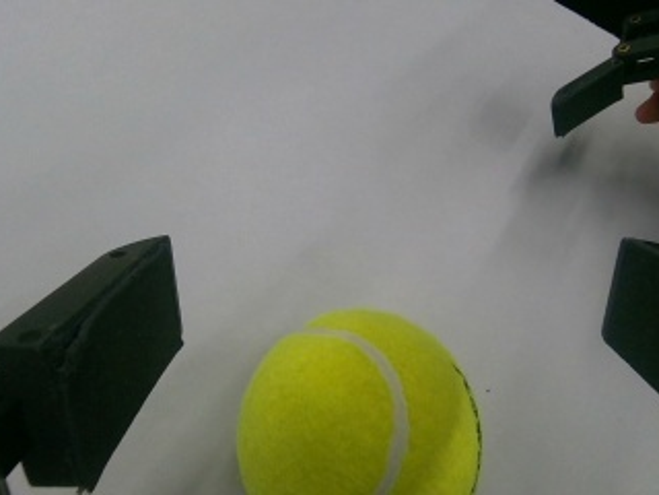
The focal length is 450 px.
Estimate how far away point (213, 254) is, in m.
0.179
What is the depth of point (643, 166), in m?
0.289
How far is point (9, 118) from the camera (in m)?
0.186
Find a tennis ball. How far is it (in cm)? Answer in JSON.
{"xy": [361, 425], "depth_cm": 9.6}
